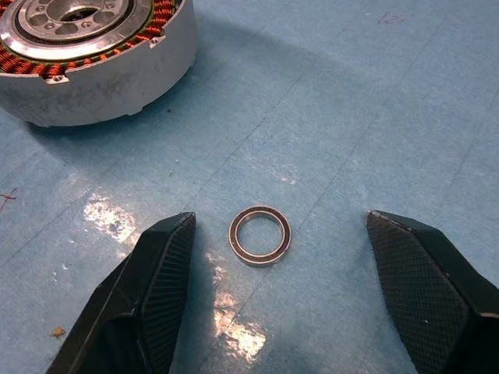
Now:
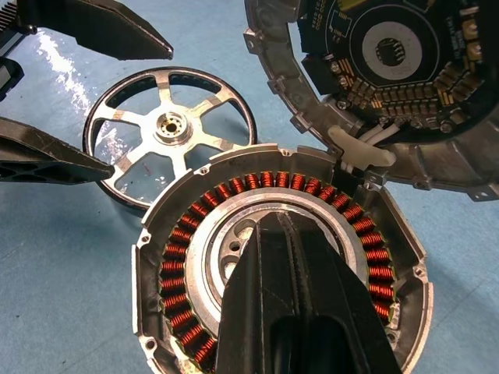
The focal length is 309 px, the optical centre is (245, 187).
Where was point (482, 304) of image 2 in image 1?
[263, 38]
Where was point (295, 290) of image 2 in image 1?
on the gripper
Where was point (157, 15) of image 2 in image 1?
out of view
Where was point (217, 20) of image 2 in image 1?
out of view
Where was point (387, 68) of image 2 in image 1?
out of view
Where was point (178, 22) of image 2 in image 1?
out of view
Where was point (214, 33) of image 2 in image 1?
out of view
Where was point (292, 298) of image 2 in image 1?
on the gripper
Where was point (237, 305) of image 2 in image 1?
on the gripper
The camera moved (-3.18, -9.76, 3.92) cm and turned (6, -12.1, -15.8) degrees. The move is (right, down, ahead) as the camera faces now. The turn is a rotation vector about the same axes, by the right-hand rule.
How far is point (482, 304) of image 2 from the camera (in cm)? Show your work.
Match in image 1: (263, 38)
Lens distortion: small
With the camera's turn undone = (263, 38) rotated by (-6, 12.1, 15.8) degrees = (364, 89)
Disparity in y = 89 - 304 = -215 px
Pixels from centre = 89 - 187 = -98 px
Depth = (focal length × move down - pixels from centre × move ahead) / disparity = (309 × (-9.76) - (-98) × 3.92) / (-215) = (-3015.84 - (-384.16)) / (-215) = -2631.68 / (-215) = 12.2 cm
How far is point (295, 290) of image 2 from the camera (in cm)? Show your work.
Match in image 1: it moves with the camera, so can't triangulate
Depth ≈ 6.6 cm
